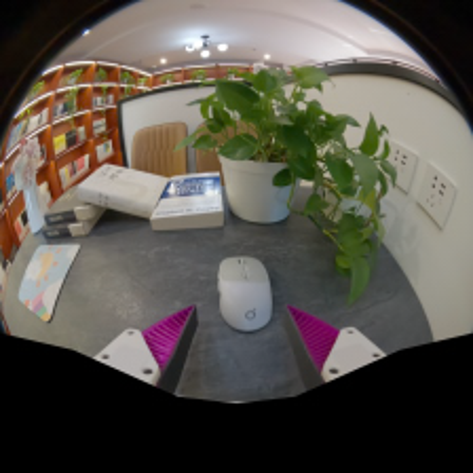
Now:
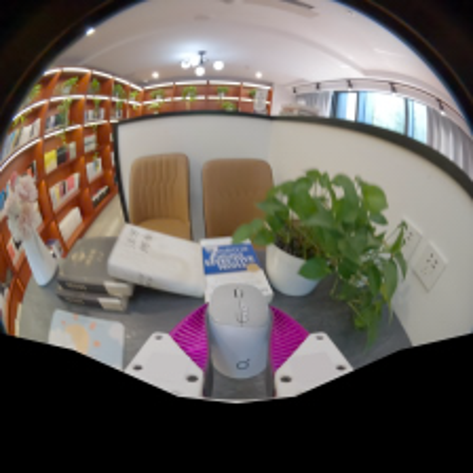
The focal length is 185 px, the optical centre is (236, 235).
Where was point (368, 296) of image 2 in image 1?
[351, 221]
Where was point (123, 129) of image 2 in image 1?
[127, 106]
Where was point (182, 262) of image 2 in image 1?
[142, 188]
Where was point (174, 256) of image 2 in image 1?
[136, 183]
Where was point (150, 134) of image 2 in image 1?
[152, 107]
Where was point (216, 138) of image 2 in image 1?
hidden
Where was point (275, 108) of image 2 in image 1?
hidden
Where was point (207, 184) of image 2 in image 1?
hidden
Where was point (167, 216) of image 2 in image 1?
hidden
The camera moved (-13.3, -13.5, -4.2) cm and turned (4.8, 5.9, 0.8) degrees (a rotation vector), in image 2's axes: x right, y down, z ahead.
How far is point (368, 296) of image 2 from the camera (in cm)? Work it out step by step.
Match in image 1: (351, 221)
Lens distortion: too large to triangulate
Estimated depth ~ 30.1 cm
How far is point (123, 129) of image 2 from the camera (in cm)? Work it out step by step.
Match in image 1: (127, 106)
Lens distortion: too large to triangulate
Estimated depth ~ 93.4 cm
